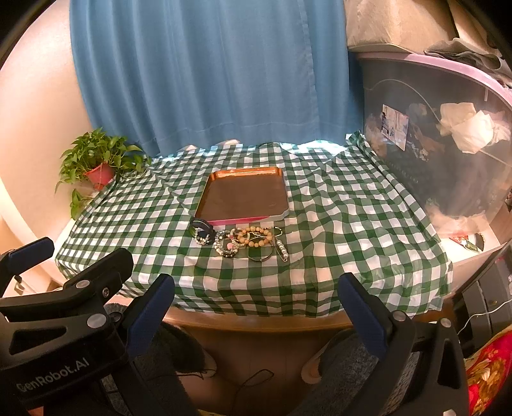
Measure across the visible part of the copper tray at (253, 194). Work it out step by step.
Actual size ≈ 26.1 cm
Edges: (200, 199), (286, 192)
Apparent size = √((286 - 200)² + (199 - 192)²) = 86 px
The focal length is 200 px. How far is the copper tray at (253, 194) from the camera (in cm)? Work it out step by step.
Distance from the camera = focal length · actual size / apparent size = 200 · 26.1 / 86 = 60.7 cm
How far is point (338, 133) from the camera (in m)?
0.704
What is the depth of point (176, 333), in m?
0.495
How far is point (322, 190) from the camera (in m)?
0.551
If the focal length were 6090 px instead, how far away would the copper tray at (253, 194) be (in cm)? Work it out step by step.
Distance from the camera = focal length · actual size / apparent size = 6090 · 26.1 / 86 = 1848.2 cm
